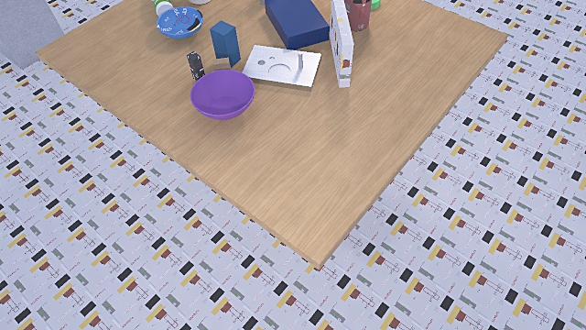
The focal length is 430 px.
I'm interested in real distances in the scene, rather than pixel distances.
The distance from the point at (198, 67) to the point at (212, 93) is 7.2 cm.
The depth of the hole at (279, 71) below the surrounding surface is 0.3 cm.
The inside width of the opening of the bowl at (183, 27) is 10.9 cm.
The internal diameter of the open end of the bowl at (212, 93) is 13.2 cm.
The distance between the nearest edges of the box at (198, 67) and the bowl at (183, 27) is 12.1 cm.
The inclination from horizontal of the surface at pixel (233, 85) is 52°.
